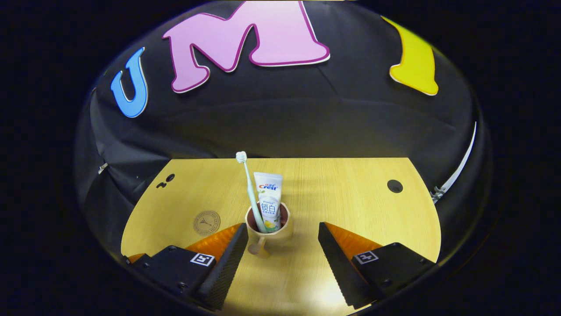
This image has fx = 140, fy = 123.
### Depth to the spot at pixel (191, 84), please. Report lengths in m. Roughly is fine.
Roughly 0.23 m from the viewpoint.

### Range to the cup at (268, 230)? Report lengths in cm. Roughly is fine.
22 cm, roughly.

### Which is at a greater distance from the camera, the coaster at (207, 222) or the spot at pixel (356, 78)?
The coaster at (207, 222), I'd say.

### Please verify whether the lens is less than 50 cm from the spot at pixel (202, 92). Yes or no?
yes

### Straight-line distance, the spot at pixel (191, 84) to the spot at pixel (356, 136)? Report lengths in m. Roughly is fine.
That's roughly 0.45 m.

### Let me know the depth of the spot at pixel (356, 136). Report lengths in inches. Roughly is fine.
Its depth is about 13 in.

